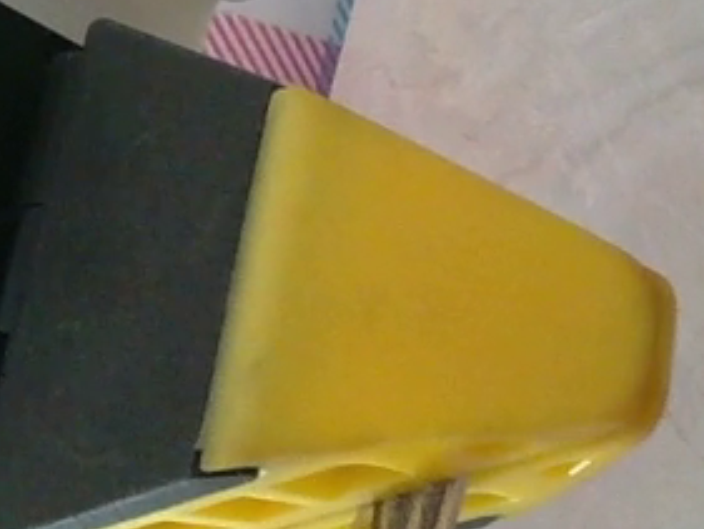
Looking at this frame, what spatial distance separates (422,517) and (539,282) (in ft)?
0.089

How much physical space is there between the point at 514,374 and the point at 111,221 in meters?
0.043

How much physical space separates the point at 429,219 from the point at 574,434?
0.88 inches

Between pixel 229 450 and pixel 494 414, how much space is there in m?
0.022

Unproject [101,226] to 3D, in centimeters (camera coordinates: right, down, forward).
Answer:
(-2.5, -0.4, 9.9)

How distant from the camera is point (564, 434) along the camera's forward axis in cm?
8.5

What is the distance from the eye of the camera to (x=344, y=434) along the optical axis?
0.080 meters

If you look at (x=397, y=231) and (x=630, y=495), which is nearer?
(x=397, y=231)

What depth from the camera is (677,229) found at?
34.1 cm

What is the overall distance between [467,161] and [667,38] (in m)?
0.132

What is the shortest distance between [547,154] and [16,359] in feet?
1.121

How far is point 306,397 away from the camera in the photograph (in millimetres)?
80

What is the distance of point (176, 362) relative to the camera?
8.6 centimetres

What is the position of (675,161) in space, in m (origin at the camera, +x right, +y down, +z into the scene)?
(0.115, -0.037, 0.348)

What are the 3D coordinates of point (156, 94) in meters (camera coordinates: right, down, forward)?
(-0.020, -0.017, 0.099)

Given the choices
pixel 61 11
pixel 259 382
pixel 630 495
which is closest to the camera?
pixel 259 382

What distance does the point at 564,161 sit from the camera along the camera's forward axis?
406 millimetres

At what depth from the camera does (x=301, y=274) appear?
0.269 feet

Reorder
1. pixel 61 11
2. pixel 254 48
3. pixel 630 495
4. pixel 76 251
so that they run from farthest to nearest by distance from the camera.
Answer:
1. pixel 254 48
2. pixel 630 495
3. pixel 61 11
4. pixel 76 251

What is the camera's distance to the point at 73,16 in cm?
14.3

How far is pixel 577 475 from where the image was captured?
0.328 feet

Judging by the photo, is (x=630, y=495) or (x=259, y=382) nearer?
(x=259, y=382)

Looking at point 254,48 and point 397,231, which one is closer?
point 397,231
